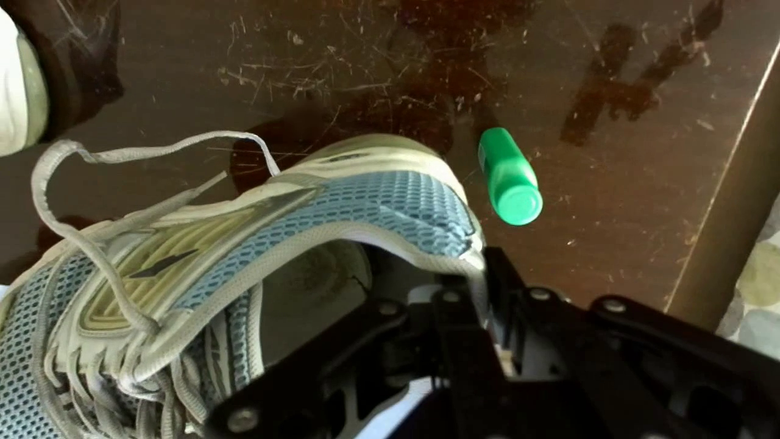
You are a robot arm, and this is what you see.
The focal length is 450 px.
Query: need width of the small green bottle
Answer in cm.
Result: That'd be about 2.6 cm.
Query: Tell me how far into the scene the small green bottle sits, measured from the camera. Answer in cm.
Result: About 23.8 cm from the camera.
